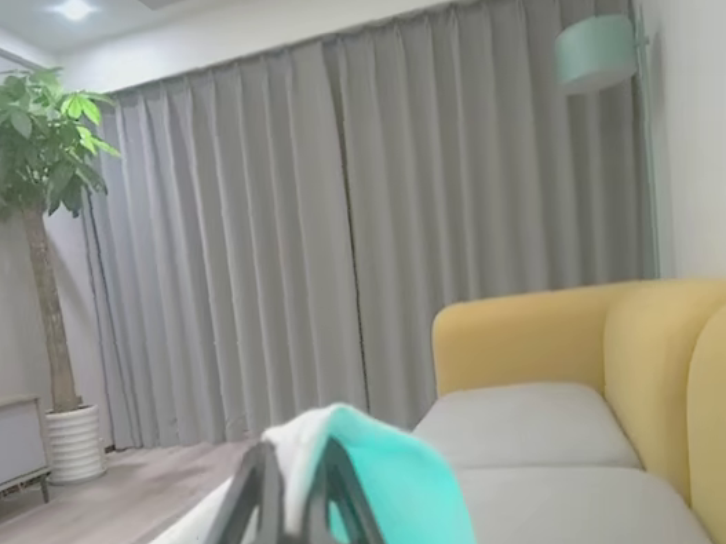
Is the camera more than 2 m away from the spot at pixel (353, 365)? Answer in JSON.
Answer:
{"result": true}
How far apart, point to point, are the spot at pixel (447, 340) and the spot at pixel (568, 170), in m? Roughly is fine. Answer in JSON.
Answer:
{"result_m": 1.3}
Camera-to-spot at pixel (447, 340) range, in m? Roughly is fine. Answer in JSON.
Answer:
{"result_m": 2.8}
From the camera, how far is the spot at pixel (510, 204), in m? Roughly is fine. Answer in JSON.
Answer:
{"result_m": 3.6}
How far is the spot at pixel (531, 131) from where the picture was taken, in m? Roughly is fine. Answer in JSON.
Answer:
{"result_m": 3.6}
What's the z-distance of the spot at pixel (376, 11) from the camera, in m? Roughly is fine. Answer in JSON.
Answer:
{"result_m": 3.8}
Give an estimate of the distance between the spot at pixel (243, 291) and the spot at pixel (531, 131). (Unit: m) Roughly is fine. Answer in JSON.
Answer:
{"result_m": 1.7}
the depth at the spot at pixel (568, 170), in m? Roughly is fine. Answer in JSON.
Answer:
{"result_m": 3.6}
